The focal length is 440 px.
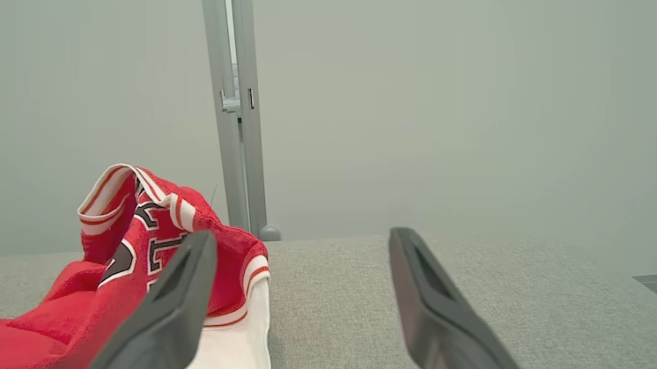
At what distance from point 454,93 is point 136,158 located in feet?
1.913

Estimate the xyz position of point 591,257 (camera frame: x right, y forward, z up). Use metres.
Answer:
(0.290, 0.499, -0.082)

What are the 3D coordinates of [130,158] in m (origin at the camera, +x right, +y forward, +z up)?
(-0.353, 0.744, 0.046)

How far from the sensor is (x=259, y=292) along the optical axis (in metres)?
0.282

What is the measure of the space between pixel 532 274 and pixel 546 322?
0.085 m

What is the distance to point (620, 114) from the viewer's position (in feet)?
2.848

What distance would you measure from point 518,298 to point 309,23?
1.764 feet

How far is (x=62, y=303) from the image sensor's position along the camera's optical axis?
30.5cm

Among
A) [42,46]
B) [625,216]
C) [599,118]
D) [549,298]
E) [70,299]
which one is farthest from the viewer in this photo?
[625,216]

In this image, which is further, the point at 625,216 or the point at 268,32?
the point at 625,216

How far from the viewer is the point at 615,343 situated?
34.5 centimetres

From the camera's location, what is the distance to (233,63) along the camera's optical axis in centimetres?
73.6

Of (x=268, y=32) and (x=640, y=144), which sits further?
(x=640, y=144)

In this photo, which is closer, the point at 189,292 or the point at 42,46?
the point at 189,292

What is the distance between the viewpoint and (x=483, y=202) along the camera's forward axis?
888mm

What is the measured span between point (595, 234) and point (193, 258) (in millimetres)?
1043

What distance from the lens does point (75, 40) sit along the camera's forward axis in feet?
2.223

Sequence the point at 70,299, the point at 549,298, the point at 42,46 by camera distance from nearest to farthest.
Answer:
the point at 70,299 < the point at 549,298 < the point at 42,46

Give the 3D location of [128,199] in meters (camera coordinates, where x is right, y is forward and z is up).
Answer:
(-0.168, 0.348, -0.012)

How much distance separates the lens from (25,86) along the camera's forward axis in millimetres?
687

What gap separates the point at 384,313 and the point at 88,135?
625 millimetres

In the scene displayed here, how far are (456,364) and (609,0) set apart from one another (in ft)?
3.034

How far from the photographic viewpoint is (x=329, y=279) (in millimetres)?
417
